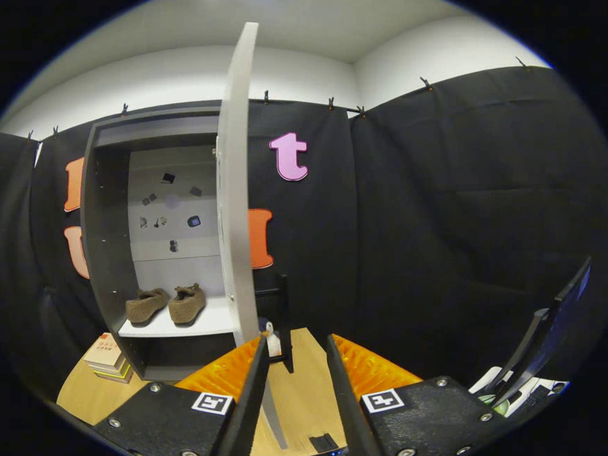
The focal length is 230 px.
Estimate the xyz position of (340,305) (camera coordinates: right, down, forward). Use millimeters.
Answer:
(202, 474, 1160)

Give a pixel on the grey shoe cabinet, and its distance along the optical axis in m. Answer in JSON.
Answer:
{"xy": [107, 247], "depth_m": 0.469}

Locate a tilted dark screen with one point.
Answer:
(546,336)

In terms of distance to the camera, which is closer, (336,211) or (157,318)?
(157,318)

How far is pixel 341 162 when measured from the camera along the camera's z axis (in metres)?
1.158

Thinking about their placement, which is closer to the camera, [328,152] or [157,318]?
[157,318]

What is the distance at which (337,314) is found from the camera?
3.797ft

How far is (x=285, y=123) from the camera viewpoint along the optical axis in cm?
107.6

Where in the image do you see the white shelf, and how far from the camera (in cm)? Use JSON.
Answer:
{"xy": [204, 323], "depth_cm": 54.8}

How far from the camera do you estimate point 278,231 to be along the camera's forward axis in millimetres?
1060

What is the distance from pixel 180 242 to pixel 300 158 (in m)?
0.721

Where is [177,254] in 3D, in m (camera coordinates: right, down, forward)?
(-0.431, 0.096, 0.690)

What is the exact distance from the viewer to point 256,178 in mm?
1024

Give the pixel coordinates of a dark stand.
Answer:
[281, 312]

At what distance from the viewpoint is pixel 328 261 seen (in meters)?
1.133

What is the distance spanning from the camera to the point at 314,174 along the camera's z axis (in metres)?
1.116

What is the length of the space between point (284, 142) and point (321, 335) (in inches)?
46.75

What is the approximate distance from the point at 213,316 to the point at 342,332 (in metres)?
0.852

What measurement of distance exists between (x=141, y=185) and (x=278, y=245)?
2.201ft

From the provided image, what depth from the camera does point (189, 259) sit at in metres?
0.706

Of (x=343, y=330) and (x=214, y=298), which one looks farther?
(x=343, y=330)
